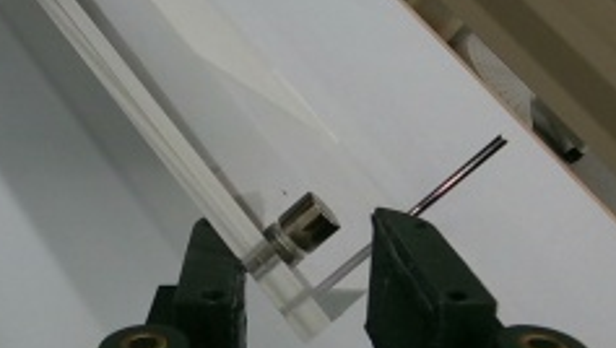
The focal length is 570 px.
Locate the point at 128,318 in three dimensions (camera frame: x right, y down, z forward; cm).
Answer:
(-6.3, 5.1, 19.2)

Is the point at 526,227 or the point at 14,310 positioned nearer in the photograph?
the point at 14,310

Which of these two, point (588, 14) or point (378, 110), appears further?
point (588, 14)

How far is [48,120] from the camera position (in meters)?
0.229

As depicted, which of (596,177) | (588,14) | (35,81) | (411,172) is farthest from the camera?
(596,177)

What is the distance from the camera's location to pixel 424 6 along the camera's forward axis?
64.37 inches

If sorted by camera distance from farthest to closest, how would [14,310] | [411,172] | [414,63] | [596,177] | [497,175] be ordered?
[596,177], [414,63], [497,175], [411,172], [14,310]

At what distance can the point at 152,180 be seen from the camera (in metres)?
0.238

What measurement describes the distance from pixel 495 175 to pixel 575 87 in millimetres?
1155

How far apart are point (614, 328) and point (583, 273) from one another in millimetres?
39

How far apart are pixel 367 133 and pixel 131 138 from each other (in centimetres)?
15.6

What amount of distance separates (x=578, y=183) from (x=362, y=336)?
310 mm

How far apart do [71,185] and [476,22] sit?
1.448 metres

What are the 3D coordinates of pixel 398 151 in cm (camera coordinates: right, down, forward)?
(5.6, -1.3, 35.9)

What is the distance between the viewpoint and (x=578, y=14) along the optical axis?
1.375m

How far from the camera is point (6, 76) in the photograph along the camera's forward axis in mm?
232

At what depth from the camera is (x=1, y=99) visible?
0.732ft

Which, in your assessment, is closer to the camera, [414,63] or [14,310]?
[14,310]

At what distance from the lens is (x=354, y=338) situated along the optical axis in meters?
0.240

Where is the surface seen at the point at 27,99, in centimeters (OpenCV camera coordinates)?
(-11.8, -3.1, 23.0)

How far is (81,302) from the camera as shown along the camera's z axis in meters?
0.186

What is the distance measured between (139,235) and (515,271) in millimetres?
230

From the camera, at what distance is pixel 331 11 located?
43.7cm
